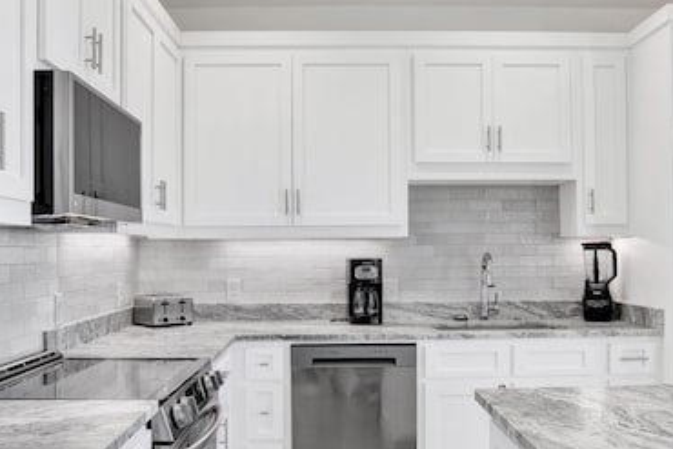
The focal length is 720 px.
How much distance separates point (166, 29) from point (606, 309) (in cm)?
267

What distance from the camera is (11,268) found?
2459 millimetres

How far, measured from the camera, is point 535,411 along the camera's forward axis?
1747 millimetres

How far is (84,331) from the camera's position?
3050 mm

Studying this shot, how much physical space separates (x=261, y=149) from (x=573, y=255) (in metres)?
1.86

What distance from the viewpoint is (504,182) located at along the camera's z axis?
3888 mm

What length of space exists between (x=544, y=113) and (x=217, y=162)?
1714 mm

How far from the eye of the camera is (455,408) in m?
3.44

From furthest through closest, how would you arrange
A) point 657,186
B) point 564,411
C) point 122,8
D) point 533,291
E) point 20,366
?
point 533,291 > point 657,186 > point 122,8 > point 20,366 > point 564,411

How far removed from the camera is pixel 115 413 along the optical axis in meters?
1.77

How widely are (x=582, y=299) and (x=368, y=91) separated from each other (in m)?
1.65

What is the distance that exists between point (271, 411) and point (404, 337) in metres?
0.73

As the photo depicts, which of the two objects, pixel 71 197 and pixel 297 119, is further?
pixel 297 119

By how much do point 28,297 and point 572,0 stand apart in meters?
3.26

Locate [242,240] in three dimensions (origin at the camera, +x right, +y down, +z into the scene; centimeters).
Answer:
(-52, 9, 400)

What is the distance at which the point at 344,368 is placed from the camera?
11.2ft

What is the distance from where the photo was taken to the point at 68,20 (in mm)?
2055

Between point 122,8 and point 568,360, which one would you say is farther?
point 568,360

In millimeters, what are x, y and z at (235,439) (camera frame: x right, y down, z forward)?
(-478, 1020, 3396)

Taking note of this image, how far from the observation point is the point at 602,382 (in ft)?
11.5

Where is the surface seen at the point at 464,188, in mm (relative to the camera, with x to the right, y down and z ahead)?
(727, -205, 4068)

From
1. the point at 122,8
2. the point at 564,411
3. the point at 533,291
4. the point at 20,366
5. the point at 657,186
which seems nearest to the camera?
the point at 564,411

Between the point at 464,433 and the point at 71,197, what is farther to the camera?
the point at 464,433
